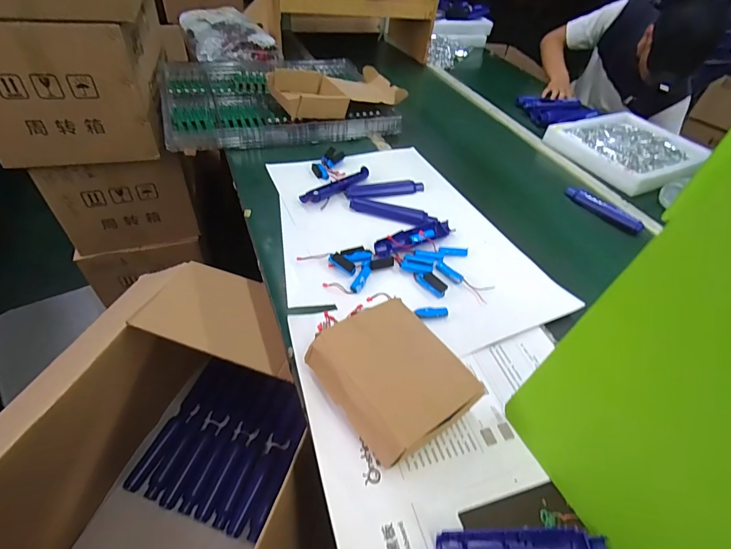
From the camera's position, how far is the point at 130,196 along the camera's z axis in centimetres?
105.7

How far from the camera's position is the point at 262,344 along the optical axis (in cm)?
64.5

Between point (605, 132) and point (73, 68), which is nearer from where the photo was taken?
point (73, 68)

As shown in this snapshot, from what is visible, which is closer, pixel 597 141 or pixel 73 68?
pixel 73 68

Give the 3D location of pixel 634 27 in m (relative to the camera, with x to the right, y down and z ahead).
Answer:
(0.839, -0.770, 1.199)

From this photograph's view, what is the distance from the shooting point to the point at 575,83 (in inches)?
56.08

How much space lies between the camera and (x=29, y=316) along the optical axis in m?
1.26

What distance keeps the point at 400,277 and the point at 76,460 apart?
0.59 meters

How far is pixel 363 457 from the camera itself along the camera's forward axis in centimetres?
42.8

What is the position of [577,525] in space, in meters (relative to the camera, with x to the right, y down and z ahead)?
(0.221, 0.261, 0.400)

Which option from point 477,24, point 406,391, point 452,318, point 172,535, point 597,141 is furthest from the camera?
point 477,24

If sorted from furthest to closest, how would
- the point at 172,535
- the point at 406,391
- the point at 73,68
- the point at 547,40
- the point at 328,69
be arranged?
the point at 547,40, the point at 328,69, the point at 73,68, the point at 172,535, the point at 406,391

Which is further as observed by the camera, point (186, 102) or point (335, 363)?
point (186, 102)

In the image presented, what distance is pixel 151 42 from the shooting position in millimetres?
963

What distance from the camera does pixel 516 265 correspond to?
2.181 ft

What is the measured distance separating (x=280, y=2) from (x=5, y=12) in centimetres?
63.1

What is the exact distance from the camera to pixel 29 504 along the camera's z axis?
1.816 ft

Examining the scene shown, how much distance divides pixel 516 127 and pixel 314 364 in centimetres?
93.2

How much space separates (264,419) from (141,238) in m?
0.69

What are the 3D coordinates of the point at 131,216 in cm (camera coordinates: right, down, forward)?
(-66.9, -16.5, 110.0)

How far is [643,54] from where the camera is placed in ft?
3.63

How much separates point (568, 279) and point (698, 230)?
0.43 m

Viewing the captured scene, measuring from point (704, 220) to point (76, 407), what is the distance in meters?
0.81
